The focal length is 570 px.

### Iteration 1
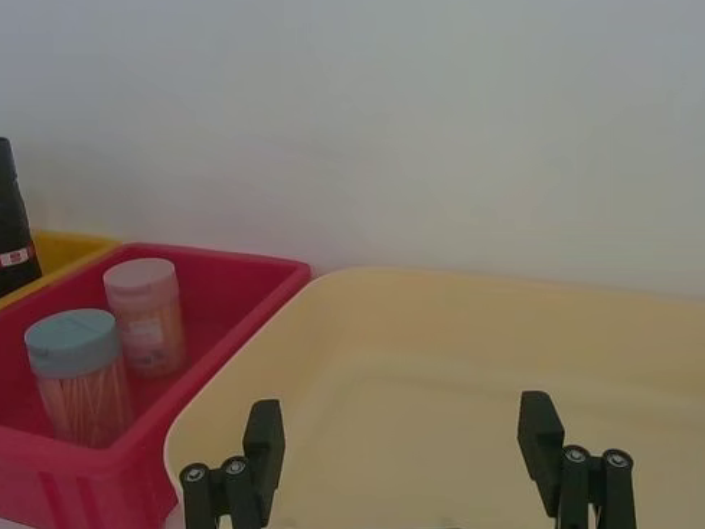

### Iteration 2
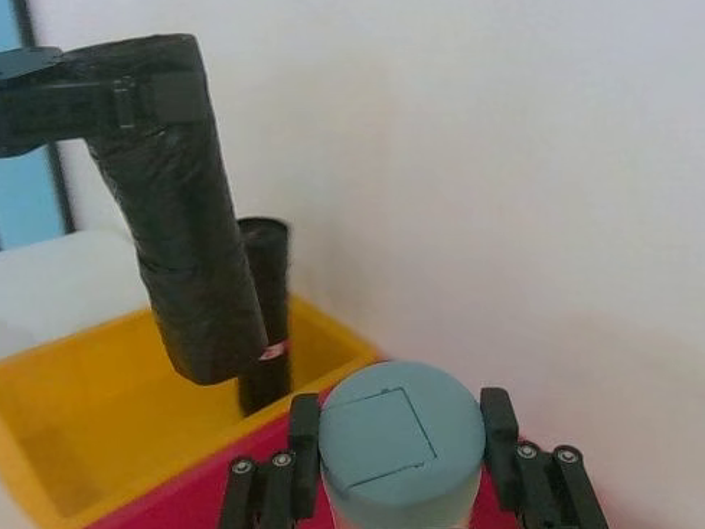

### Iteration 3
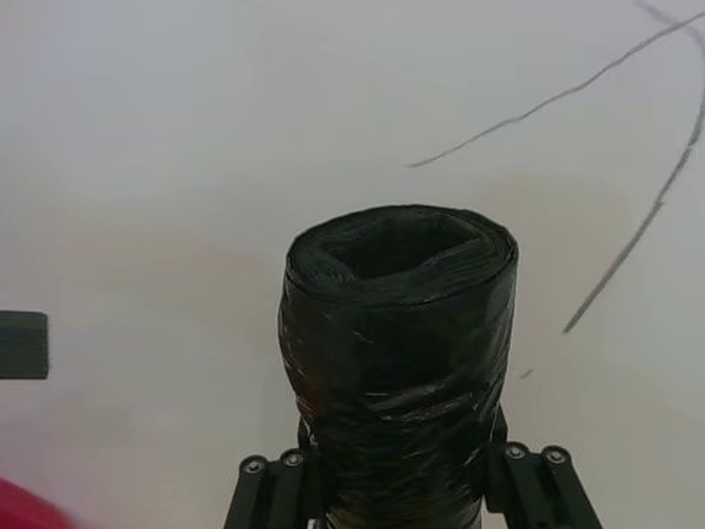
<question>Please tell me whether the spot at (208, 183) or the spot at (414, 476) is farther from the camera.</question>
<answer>the spot at (208, 183)</answer>
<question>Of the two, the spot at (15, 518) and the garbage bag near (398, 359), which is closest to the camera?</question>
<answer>the garbage bag near (398, 359)</answer>
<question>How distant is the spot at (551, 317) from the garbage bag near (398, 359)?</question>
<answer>about 11.0 centimeters</answer>
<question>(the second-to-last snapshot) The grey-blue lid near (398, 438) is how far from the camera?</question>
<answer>about 15.5 centimeters</answer>
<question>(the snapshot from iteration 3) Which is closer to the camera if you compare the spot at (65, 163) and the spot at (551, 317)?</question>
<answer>the spot at (551, 317)</answer>
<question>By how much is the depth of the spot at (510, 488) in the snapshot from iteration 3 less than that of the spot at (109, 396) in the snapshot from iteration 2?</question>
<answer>33.6 centimeters</answer>
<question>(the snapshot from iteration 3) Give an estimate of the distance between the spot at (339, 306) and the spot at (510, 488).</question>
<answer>about 6.8 centimeters</answer>
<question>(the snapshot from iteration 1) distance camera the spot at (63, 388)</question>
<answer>about 32.5 centimeters</answer>
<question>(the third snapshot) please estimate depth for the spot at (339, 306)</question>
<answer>about 10.4 centimeters</answer>
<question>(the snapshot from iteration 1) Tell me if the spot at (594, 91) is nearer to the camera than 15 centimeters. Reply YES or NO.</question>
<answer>NO</answer>
